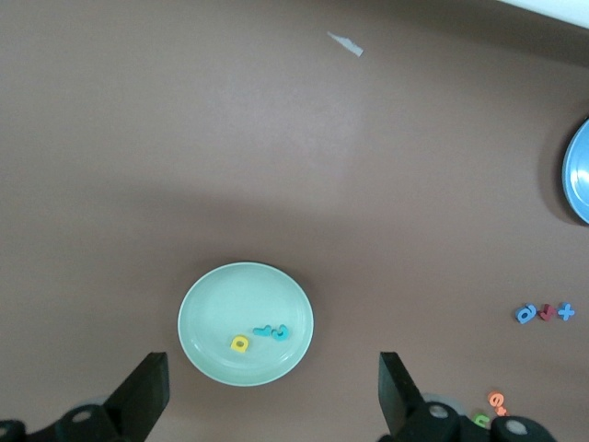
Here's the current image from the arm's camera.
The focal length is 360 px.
[request] Exercise: find the lateral displacement from the fingertips to the green plate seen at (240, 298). A rough figure will do.
[reply] 8 centimeters to the left
[request] Determine the axial distance between the fingertips and the green plate. A rough figure will do.
[reply] Approximately 37 centimeters
